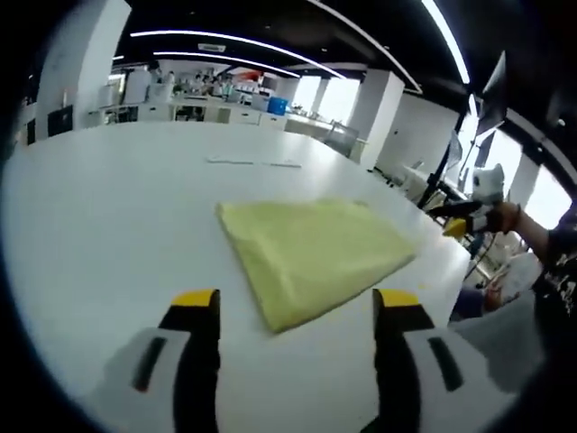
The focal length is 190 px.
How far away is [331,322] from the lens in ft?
0.616

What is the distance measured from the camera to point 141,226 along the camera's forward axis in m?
0.207

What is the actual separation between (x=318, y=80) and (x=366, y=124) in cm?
329.6

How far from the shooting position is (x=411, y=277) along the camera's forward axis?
0.293 meters

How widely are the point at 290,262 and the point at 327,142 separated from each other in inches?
118.31

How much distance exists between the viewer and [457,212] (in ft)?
0.954

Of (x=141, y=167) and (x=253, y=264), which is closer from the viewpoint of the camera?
(x=253, y=264)

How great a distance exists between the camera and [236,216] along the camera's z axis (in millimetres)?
292

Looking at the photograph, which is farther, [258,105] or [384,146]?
[384,146]

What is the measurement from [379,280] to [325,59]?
653.3 cm

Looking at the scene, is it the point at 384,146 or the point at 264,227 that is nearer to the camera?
the point at 264,227

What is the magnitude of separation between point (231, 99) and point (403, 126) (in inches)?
198.50

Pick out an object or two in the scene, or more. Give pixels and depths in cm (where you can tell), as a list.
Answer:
- pale yellow folded cloth garment [311, 248]: 28.7 cm
- broad white tabletop [99, 234]

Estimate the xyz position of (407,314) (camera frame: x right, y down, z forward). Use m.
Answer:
(0.059, 0.053, 0.078)

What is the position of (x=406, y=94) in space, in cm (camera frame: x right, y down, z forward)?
(321.3, -345.5, 404.0)

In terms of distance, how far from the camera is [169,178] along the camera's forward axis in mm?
331

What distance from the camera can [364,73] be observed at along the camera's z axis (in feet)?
14.095

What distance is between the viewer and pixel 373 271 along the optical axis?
28.1 centimetres
